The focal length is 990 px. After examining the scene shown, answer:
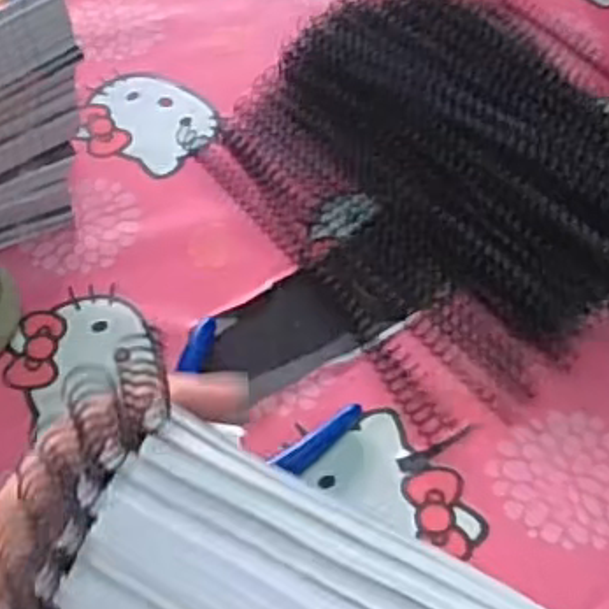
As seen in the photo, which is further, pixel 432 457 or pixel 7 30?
pixel 432 457

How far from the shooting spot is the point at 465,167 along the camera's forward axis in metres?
0.535

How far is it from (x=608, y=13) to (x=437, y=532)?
14.79 inches

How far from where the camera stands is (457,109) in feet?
1.791

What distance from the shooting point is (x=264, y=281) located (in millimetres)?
520

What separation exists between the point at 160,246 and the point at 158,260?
0.033 ft

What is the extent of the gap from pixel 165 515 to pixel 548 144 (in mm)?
346

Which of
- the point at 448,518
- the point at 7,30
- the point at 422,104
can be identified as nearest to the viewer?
the point at 7,30

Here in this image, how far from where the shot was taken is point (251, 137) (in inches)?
22.45

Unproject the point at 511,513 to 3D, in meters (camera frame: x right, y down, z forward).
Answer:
(0.089, 0.090, 0.466)

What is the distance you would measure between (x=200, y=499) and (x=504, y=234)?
0.307 m

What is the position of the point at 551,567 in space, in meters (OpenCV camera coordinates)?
(0.103, 0.110, 0.455)

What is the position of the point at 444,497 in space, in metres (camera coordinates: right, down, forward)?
(0.061, 0.084, 0.468)

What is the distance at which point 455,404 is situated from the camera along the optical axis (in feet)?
1.598

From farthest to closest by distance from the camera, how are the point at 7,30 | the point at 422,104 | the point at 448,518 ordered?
the point at 422,104 > the point at 448,518 > the point at 7,30

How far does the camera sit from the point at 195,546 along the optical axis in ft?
0.781

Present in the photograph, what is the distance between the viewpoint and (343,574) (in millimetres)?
240

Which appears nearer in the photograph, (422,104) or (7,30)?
(7,30)

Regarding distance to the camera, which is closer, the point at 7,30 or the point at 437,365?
the point at 7,30

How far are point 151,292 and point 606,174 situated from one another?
234 mm

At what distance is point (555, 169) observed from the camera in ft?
1.679

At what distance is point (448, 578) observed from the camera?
0.245 m

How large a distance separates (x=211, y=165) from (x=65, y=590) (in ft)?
1.195
